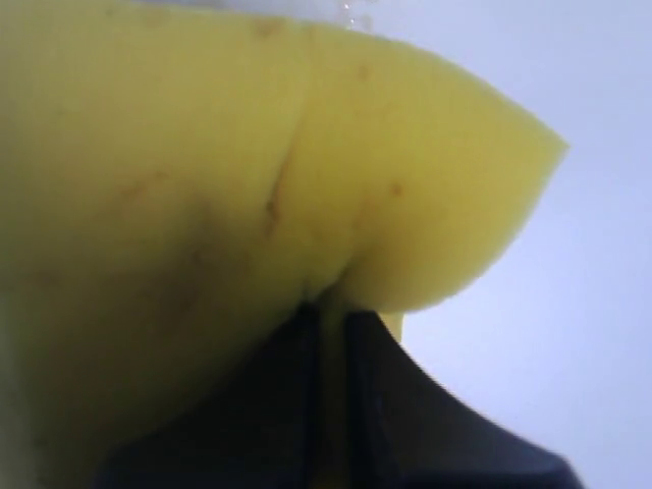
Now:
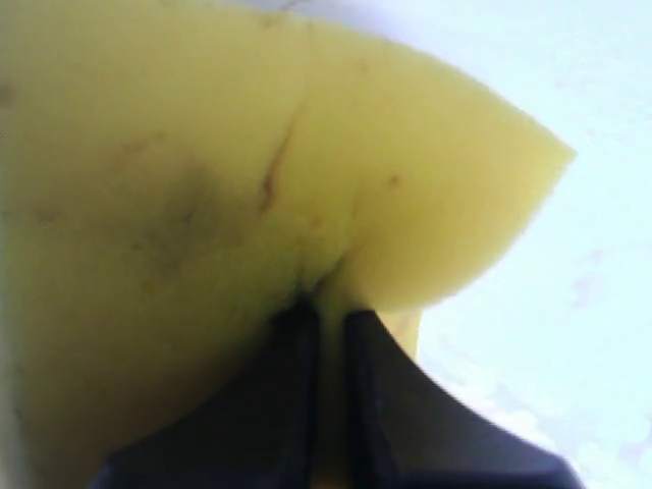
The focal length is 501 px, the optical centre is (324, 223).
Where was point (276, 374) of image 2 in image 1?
on the gripper
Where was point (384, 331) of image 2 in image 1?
on the gripper
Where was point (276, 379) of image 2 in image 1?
on the gripper
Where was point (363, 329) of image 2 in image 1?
on the gripper
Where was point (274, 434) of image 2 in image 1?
on the gripper
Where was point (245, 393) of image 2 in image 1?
on the gripper
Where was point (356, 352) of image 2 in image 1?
on the gripper
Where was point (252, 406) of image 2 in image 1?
on the gripper
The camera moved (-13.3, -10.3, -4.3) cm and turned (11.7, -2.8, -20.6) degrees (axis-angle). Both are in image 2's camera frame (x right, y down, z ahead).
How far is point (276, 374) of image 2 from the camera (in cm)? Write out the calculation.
In image 1: it moves with the camera, so can't triangulate
Depth ≈ 8.2 cm
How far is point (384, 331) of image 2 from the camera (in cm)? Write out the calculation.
In image 1: it moves with the camera, so can't triangulate
Depth ≈ 10.0 cm
